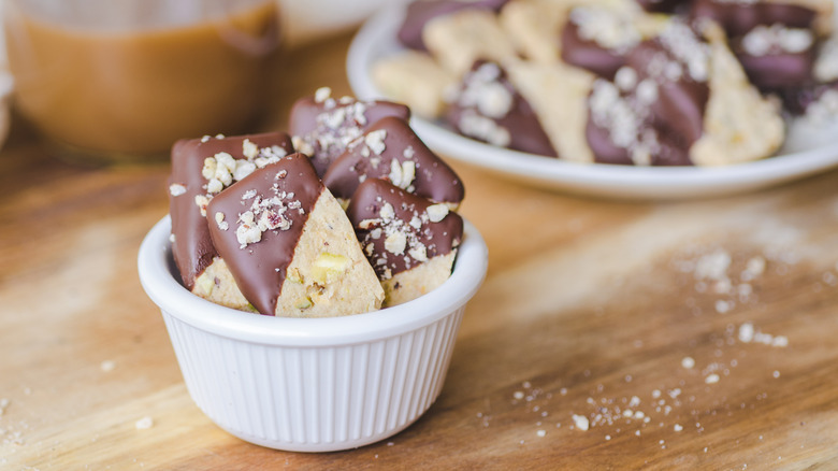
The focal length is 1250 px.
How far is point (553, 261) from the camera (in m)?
0.377
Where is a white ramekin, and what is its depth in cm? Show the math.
Location: (312, 358)
Endpoints: (176, 355), (447, 361)
Size in pixels = sqrt((447 - 176)**2 + (361 - 355)**2) = 271 px
True size ~ 5.9 cm
Depth = focal length * true size / size in pixels = 1250 * 5.9 / 271 = 27.2 cm
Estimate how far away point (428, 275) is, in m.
0.279
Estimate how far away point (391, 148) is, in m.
0.283
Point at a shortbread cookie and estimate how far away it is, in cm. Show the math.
Location: (681, 105)
Endpoints: (589, 101), (776, 110)
Size in pixels = sqrt((776 - 589)**2 + (110 - 101)**2) = 187 px
True size ~ 5.9 cm
Depth = focal length * true size / size in pixels = 1250 * 5.9 / 187 = 39.4 cm
